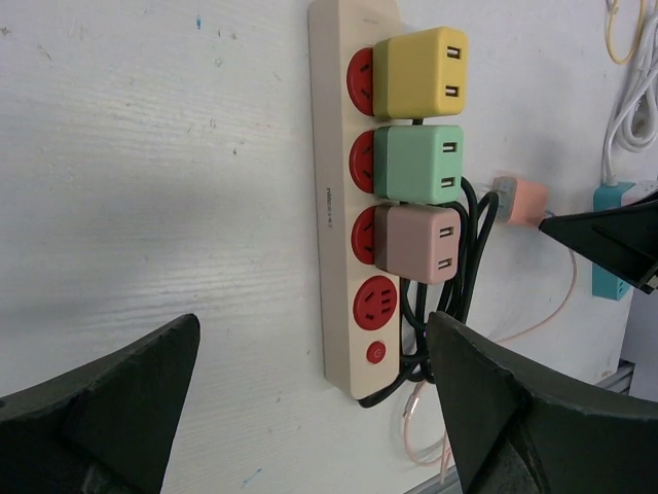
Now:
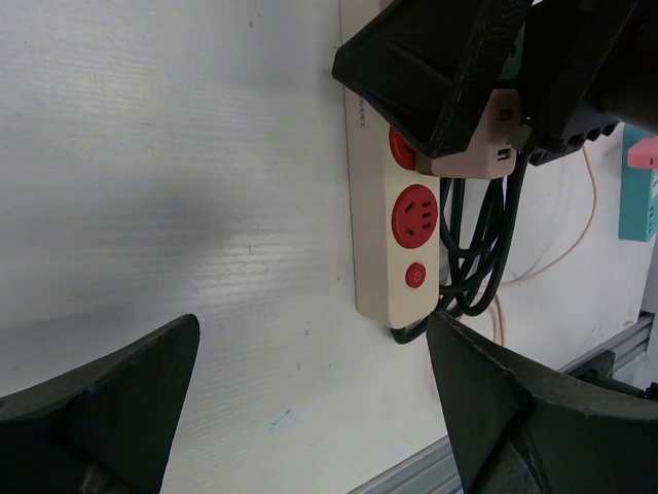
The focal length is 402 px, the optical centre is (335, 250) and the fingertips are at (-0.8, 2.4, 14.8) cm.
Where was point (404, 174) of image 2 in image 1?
[366, 267]
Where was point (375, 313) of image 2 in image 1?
[341, 383]
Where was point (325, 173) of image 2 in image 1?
[297, 264]
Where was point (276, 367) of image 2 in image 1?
[249, 431]
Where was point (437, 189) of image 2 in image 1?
[397, 279]
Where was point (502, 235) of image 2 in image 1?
[458, 314]
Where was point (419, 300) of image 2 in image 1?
[380, 373]
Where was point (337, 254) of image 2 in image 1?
[307, 331]
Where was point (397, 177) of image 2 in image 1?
[359, 270]
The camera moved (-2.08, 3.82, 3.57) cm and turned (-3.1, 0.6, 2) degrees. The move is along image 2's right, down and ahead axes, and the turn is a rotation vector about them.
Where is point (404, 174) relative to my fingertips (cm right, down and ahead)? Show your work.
In image 1: (366, 267)
Lens distortion: small
Without the rotation = (366, 267) rotated by (3.1, -0.6, -2) degrees = (362, 244)
Shift in y = 244 - 174 = 70 px
Pixels from centre = 244 - 250 = -6 px
Depth = (focal length * move down - pixels from centre * move ahead) / shift = (402 * 3.82 - (-6) * 3.57) / 70 = (1535.64 - (-21.42)) / 70 = 1557.06 / 70 = 22.2 cm
Right of the camera = (x - centre x) * depth / focal length = (404 - 335) * 22.2 / 402 = 3.8 cm
Down from the camera = (y - centre y) * depth / focal length = (174 - 250) * 22.2 / 402 = -4.2 cm
Offset = (right, down, depth) - fingertips = (3.8, -4.2, 22.2) - (-0.8, 2.4, 14.8) = (4.6, -6.6, 7.4) cm
Between the fingers? no
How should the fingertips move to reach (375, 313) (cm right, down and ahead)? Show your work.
In image 1: (341, 383)
Lens distortion: small
Without the rotation = (341, 383) rotated by (3.1, -0.6, -2) degrees = (341, 359)
Shift in y = 359 - 313 = 46 px
Pixels from centre = 359 - 250 = 109 px
Depth = (focal length * move down - pixels from centre * move ahead) / shift = (402 * 3.82 - 109 * 3.57) / 46 = (1535.64 - 389.13) / 46 = 1146.51 / 46 = 24.9 cm
Right of the camera = (x - centre x) * depth / focal length = (375 - 335) * 24.9 / 402 = 2.5 cm
Down from the camera = (y - centre y) * depth / focal length = (313 - 250) * 24.9 / 402 = 3.9 cm
Offset = (right, down, depth) - fingertips = (2.5, 3.9, 24.9) - (-0.8, 2.4, 14.8) = (3.3, 1.5, 10.1) cm
Between the fingers? no
